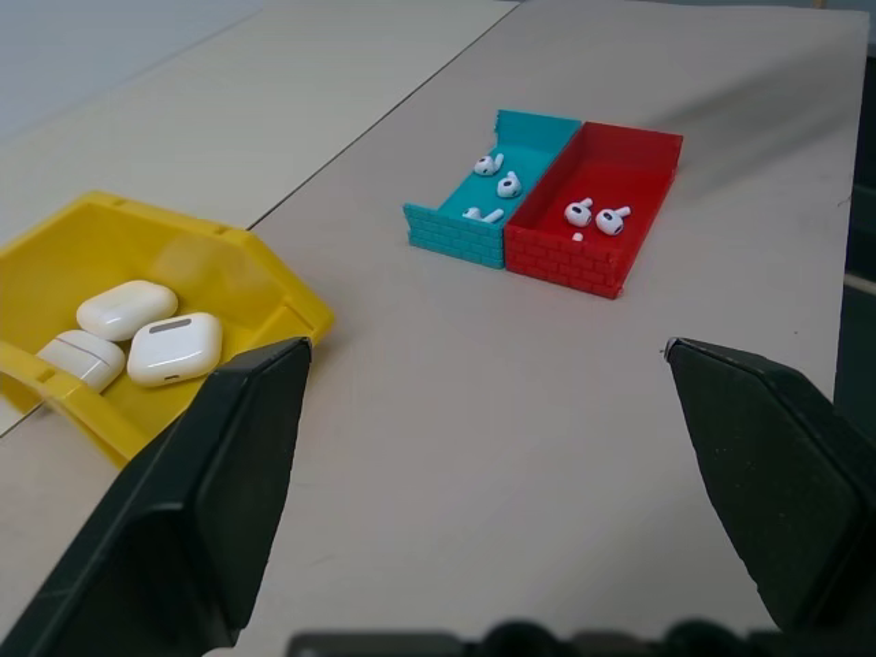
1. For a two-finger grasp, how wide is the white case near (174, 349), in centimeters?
Somewhere near 5.0cm.
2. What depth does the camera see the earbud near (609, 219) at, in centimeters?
Its depth is about 34.7cm.
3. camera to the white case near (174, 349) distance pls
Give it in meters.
Around 0.295m.
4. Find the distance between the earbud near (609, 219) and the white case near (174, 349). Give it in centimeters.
Close to 27.4cm.
